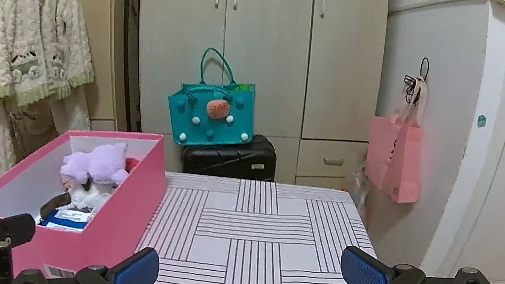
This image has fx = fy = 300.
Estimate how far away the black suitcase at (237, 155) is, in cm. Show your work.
Real size: about 35.3 cm
Endpoints: (181, 150), (276, 159)
Size in pixels = sqrt((276 - 181)^2 + (159 - 150)^2) = 95 px
Distance from the camera = focal length * real size / size in pixels = 300 * 35.3 / 95 = 111.5 cm
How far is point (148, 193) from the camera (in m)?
0.43
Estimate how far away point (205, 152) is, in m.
1.08
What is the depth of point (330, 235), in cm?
45.9
